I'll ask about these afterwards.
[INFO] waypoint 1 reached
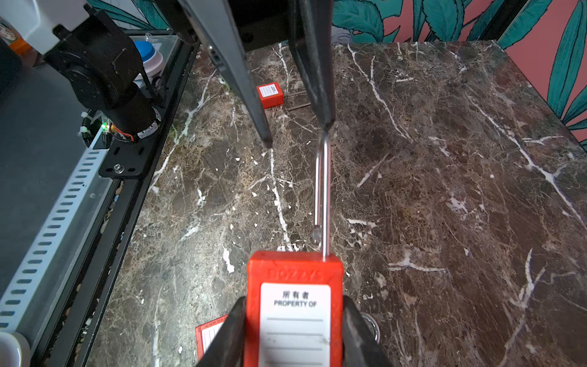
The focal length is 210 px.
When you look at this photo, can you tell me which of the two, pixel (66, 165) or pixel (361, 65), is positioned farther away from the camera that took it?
Pixel (361, 65)
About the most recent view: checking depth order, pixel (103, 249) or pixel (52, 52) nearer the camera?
Pixel (52, 52)
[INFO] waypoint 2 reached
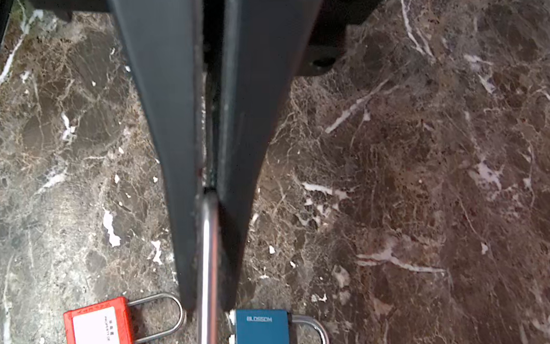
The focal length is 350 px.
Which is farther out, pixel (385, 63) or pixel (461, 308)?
Pixel (385, 63)
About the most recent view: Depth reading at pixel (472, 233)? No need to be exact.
333 mm
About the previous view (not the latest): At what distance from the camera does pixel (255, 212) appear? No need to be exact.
298 mm
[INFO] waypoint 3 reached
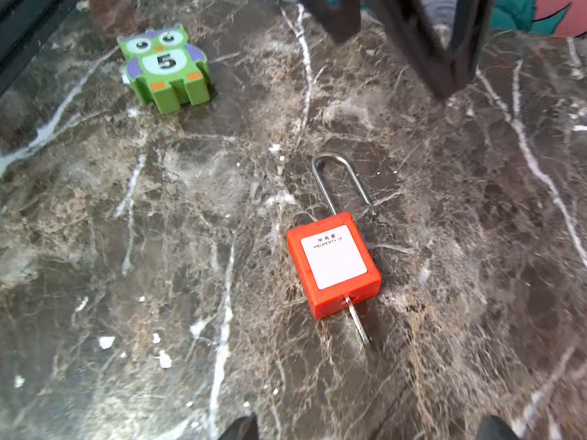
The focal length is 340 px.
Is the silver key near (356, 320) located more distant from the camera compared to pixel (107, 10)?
No
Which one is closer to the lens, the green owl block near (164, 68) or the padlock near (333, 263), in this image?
The padlock
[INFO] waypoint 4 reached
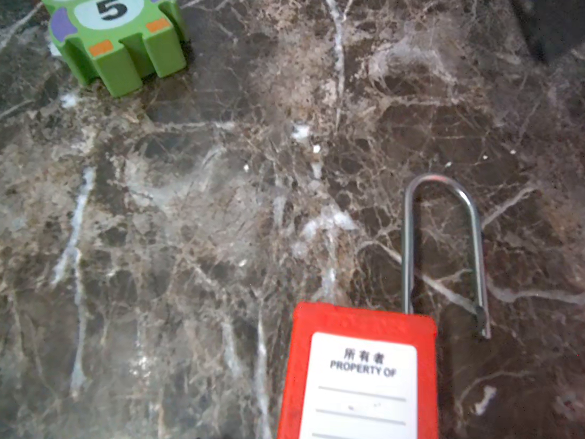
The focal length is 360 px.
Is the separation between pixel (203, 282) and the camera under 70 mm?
No
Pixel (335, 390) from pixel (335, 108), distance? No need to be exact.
114 mm
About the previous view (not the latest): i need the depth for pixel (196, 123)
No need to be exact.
271 mm
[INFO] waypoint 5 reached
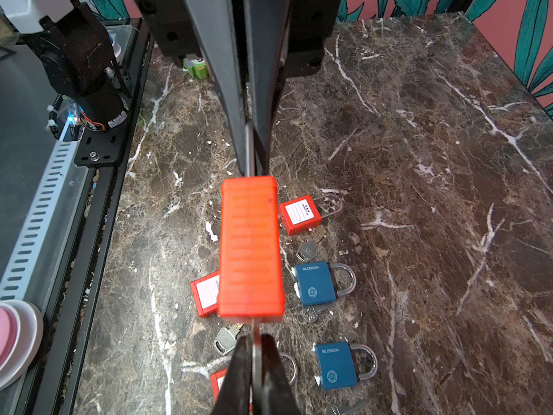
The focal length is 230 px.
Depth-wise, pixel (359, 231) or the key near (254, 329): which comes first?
The key near (254, 329)
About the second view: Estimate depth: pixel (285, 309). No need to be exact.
273 mm
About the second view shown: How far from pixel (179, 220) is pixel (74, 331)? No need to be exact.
205 mm
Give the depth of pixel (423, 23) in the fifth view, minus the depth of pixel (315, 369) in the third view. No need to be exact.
394 mm
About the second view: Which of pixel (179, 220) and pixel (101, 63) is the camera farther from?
Pixel (101, 63)
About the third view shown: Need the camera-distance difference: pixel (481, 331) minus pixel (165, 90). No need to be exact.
-91 mm
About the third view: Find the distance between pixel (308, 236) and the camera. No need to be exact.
192 mm
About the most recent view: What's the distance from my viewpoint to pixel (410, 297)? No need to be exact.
295 mm
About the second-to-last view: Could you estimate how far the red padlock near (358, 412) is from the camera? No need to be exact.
85 mm
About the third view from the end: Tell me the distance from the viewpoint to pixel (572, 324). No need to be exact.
169 mm
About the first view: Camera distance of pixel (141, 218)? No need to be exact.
296 mm
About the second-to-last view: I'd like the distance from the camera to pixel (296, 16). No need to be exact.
197 mm
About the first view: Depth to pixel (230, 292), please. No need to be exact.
251 mm
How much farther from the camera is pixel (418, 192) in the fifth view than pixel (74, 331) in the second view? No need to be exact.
148 mm
